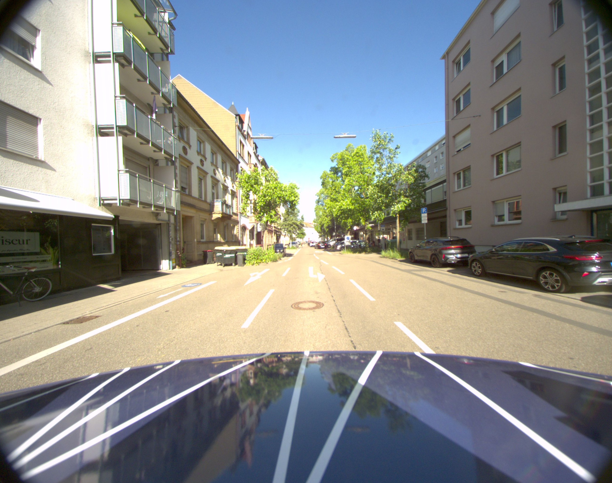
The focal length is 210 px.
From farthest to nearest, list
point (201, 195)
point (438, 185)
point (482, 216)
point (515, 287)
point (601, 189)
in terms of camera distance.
point (438, 185) > point (201, 195) > point (482, 216) > point (601, 189) > point (515, 287)

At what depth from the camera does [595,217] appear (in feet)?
27.4

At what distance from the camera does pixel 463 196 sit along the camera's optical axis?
601 inches

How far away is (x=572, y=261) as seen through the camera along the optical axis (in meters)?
5.58

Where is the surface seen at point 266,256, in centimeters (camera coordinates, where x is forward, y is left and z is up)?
(1661, 313, -99)

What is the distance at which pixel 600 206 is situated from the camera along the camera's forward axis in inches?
285

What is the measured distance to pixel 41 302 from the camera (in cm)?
616

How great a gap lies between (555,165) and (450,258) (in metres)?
5.81

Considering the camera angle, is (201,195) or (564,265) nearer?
(564,265)

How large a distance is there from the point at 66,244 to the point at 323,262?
1304cm

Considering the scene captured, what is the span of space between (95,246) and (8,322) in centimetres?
399

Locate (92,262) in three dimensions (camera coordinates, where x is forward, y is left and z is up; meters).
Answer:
(8.07, 8.07, -0.69)

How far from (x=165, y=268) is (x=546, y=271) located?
16141 mm

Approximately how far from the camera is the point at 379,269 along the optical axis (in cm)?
1202

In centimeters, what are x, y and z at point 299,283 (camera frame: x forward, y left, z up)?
(837, 30, -156)

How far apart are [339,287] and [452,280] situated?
4.72 m

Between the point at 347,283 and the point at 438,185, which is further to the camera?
the point at 438,185

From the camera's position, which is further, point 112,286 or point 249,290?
point 112,286

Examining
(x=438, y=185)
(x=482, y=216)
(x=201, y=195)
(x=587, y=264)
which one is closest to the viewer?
(x=587, y=264)

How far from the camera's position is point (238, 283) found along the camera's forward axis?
9244mm

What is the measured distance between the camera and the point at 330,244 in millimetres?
44409

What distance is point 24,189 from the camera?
6.26m

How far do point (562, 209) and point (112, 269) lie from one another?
18.1m
